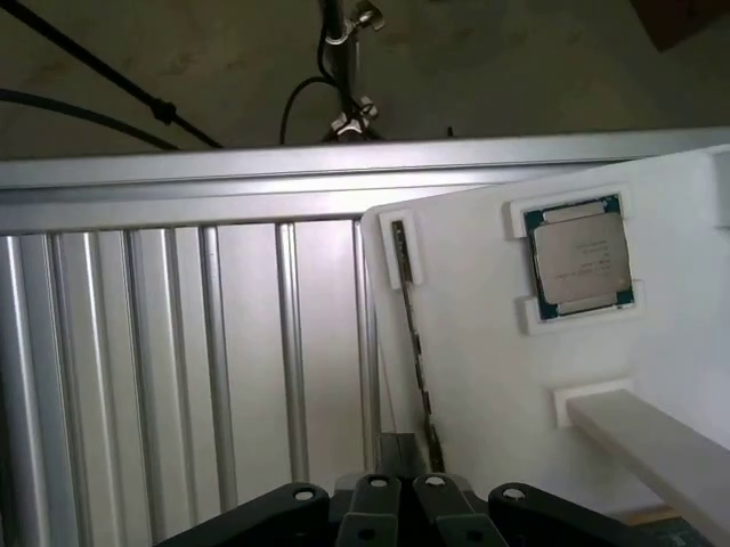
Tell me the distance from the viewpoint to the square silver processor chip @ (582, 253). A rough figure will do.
21 centimeters
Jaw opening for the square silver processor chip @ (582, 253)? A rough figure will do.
4 centimeters
